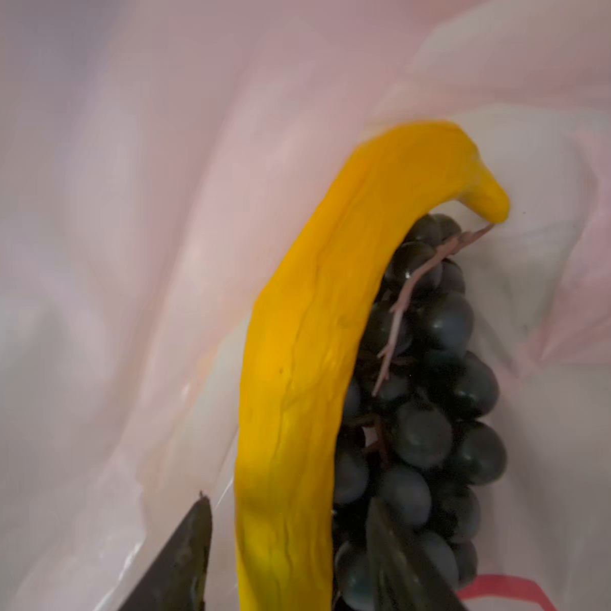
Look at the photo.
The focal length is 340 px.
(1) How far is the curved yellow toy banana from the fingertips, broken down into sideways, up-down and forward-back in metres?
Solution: 0.000 m left, 0.002 m down and 0.014 m back.
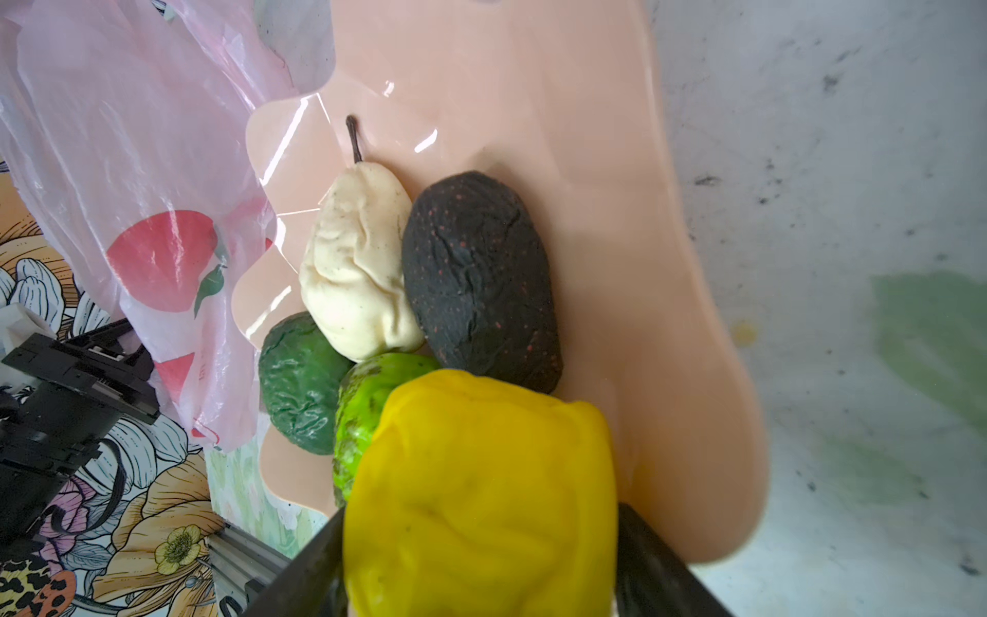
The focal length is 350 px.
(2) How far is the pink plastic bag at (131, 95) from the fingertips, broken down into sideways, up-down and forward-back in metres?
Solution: 0.172 m left, 0.105 m up and 0.131 m forward.
